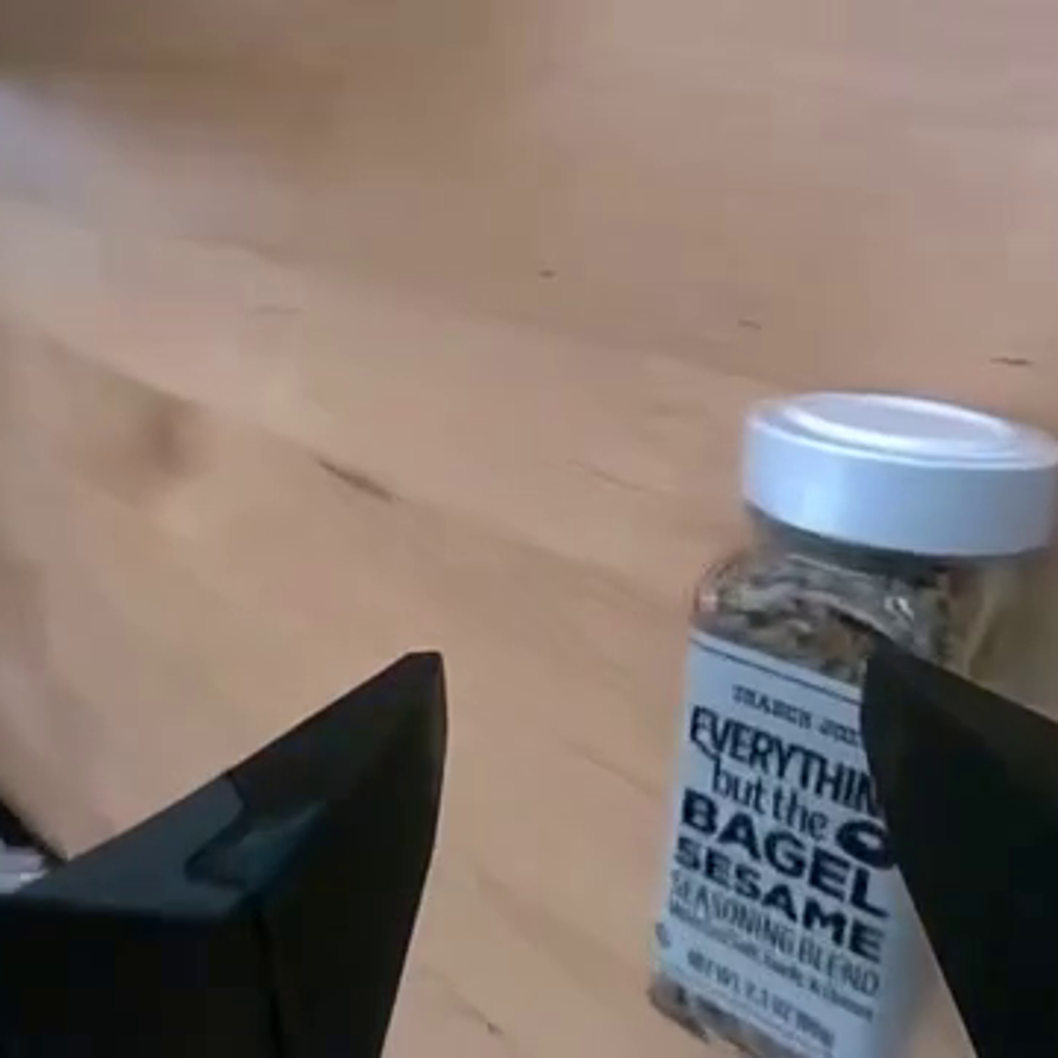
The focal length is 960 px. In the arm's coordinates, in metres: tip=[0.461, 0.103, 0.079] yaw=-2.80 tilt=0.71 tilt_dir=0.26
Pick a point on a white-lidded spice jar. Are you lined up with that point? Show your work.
White-lidded spice jar: at (900, 486)
Spot straight below the gripper: (822, 610)
Offset right in the picture ~ 0.009 m
Offset up in the picture ~ 0.019 m
Picture right, in the arm's axes = (cos(yaw), sin(yaw)) = (cos(-2.80), sin(-2.80)) = (-0.942, -0.335)
Picture up, in the arm's axes = (-sin(yaw), cos(yaw)) = (0.335, -0.942)
Move = offset right * picture right + offset up * picture up = 0.009 * (-0.942, -0.335) + 0.019 * (0.335, -0.942) = (-0.002, -0.021) m
Goal = tip + move = (0.461, 0.103) + (-0.002, -0.021) = (0.459, 0.082) m
Distance to move = sqrt((-0.002)**2 + (-0.021)**2) = 0.021 m
Lined up (within 0.02 m)? 0.021 >= 0.02, so no
